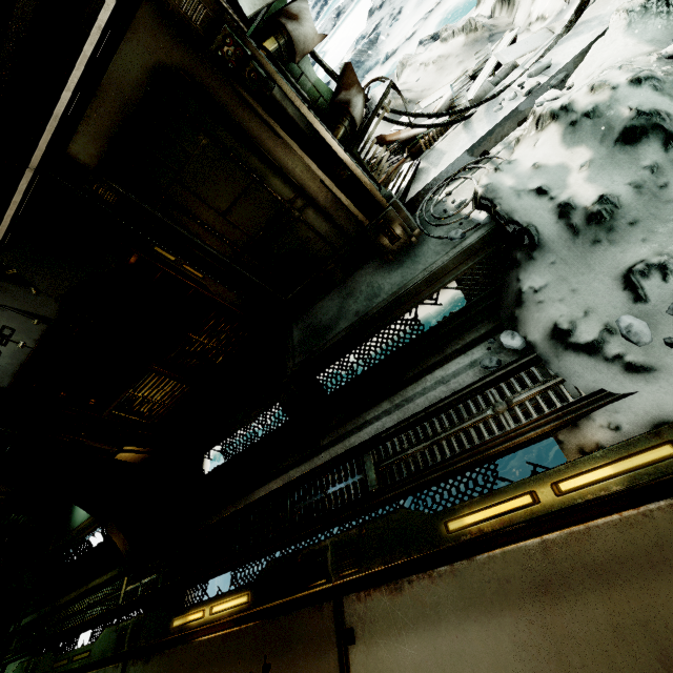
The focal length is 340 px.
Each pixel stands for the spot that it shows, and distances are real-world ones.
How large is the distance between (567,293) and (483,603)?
207 centimetres

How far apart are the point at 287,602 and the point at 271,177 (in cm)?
386

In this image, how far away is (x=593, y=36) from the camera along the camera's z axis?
9.75ft

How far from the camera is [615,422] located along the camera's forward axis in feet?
6.55

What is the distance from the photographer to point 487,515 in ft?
7.23

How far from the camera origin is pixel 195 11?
2201 mm

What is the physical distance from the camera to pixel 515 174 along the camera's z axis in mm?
2670

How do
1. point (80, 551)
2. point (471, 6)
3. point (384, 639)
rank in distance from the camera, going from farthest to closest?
point (471, 6), point (80, 551), point (384, 639)

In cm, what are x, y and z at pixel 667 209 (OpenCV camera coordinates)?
(205, -79, 209)

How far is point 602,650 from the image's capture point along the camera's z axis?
1651 mm

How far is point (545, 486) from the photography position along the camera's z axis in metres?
2.07

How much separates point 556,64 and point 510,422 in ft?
10.9

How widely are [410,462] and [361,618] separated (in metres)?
1.17

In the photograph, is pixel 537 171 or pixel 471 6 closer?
pixel 537 171

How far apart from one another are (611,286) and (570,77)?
204 centimetres

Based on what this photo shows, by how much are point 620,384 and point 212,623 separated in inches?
166

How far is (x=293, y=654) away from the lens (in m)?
2.72

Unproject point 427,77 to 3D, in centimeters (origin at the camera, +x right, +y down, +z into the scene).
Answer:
(154, -438, 568)

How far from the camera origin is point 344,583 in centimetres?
271

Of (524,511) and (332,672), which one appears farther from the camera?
(332,672)

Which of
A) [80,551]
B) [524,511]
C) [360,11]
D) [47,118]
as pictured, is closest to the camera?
[524,511]

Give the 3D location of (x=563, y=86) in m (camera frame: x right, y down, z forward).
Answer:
(1.98, -2.18, 2.94)
